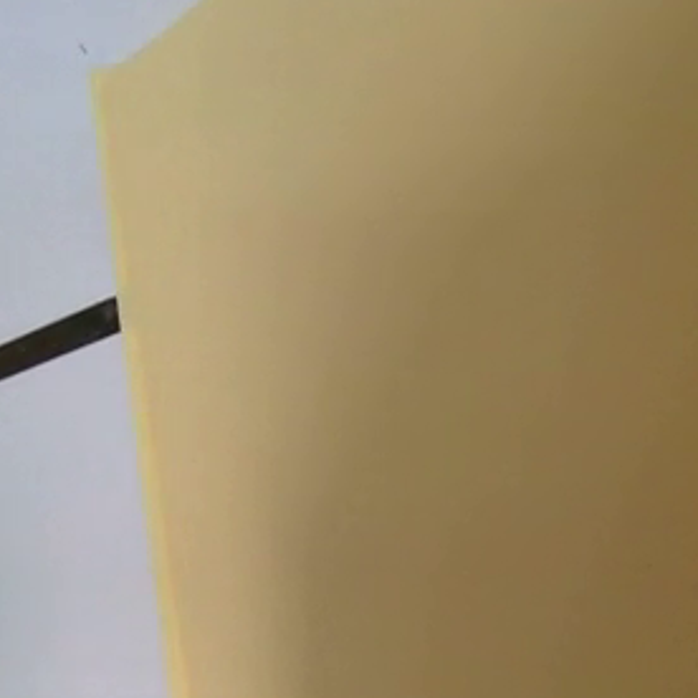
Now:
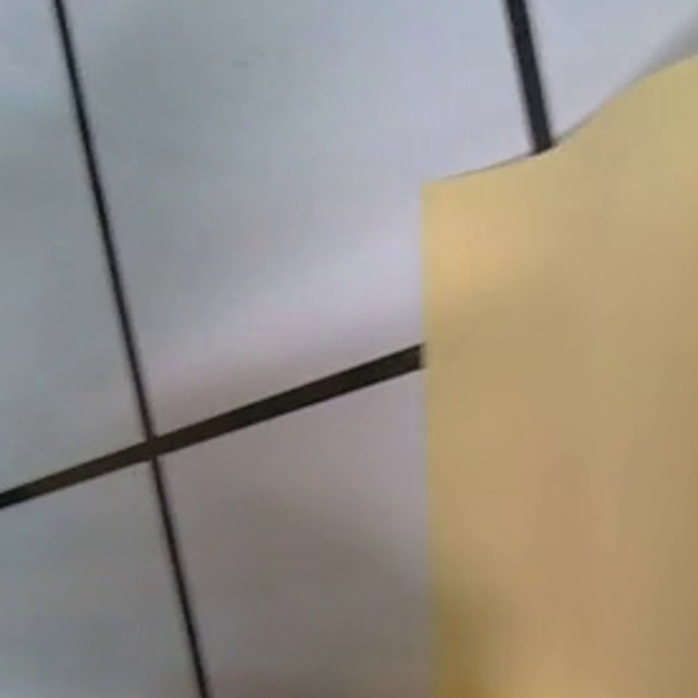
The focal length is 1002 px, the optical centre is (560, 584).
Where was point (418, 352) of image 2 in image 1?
[112, 309]
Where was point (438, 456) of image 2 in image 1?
[153, 451]
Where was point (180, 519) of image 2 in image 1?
out of view
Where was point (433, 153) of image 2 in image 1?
[100, 12]
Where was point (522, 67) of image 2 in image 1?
out of view
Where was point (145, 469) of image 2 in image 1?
out of view
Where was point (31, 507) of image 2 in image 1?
out of view
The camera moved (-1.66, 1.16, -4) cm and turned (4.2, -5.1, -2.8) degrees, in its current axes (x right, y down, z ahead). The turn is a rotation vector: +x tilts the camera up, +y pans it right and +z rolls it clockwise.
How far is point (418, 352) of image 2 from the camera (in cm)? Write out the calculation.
Same point in image 1: (112, 309)
Lens distortion: small
With the camera's turn undone = (112, 309) rotated by (-4.2, 5.1, 2.8) degrees = (233, 376)
Disparity in x = 233 - 418 = -185 px
Pixels from centre = 233 - 560 = -327 px
Depth = (focal length * move right - pixels from centre * move ahead) / disparity = (1002 * (-1.66) - (-327) * (-4)) / (-185) = (-1663.32 - 1308) / (-185) = -2971.32 / (-185) = 16.1 cm
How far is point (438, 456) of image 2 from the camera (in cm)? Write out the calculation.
Same point in image 1: (153, 451)
Lens distortion: small
With the camera's turn undone = (153, 451) rotated by (-4.2, 5.1, 2.8) degrees = (261, 511)
Disparity in x = 261 - 438 = -177 px
Pixels from centre = 261 - 560 = -299 px
Depth = (focal length * move right - pixels from centre * move ahead) / disparity = (1002 * (-1.66) - (-299) * (-4)) / (-177) = (-1663.32 - 1196) / (-177) = -2859.32 / (-177) = 16.2 cm
